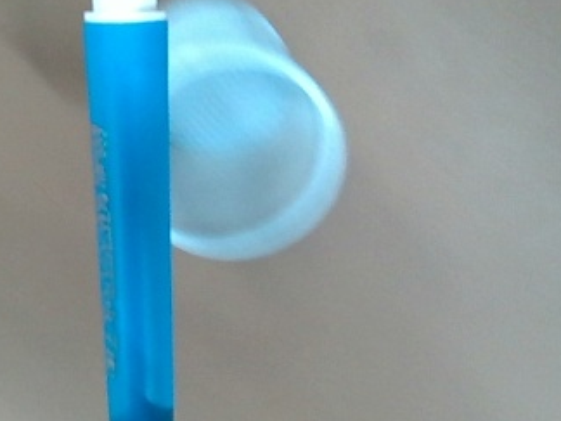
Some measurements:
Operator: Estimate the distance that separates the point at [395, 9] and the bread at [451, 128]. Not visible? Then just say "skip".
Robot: skip
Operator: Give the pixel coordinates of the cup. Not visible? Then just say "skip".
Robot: [255, 153]
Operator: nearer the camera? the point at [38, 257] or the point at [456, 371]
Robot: the point at [38, 257]
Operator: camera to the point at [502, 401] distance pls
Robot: approximately 51.1 cm
